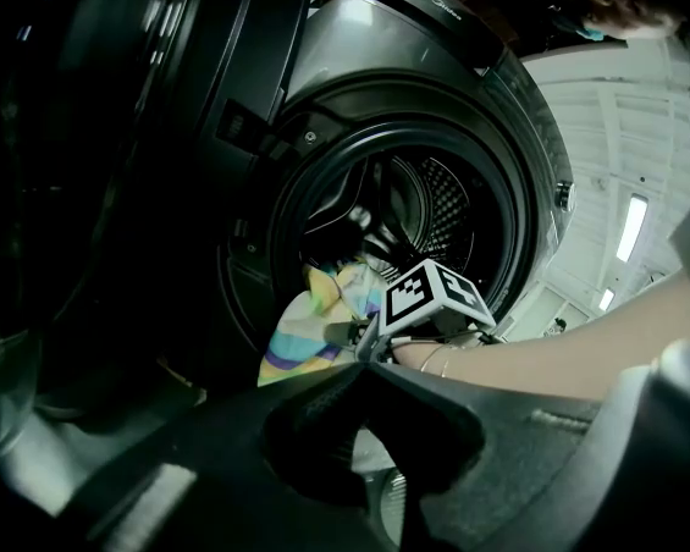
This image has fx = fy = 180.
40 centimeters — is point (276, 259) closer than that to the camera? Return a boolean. true
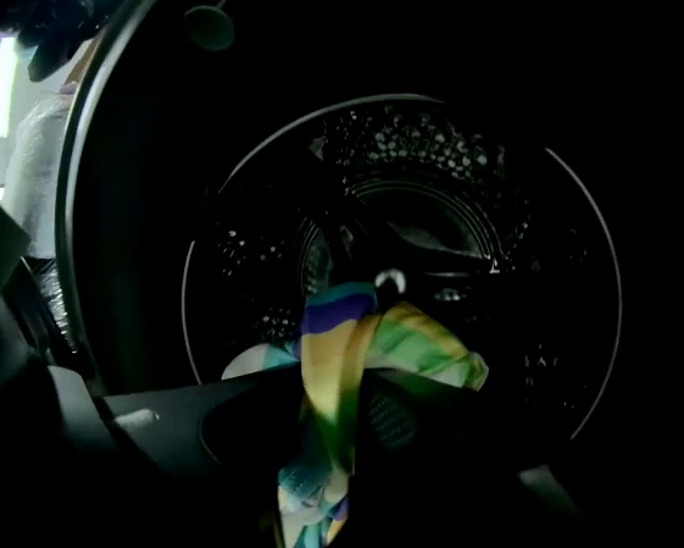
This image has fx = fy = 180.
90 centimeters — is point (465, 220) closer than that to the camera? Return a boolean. true
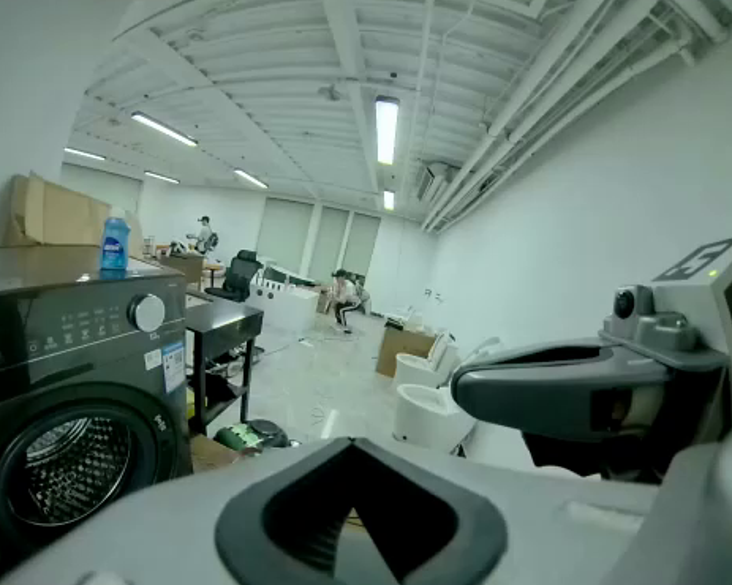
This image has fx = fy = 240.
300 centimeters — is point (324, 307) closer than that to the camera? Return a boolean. false
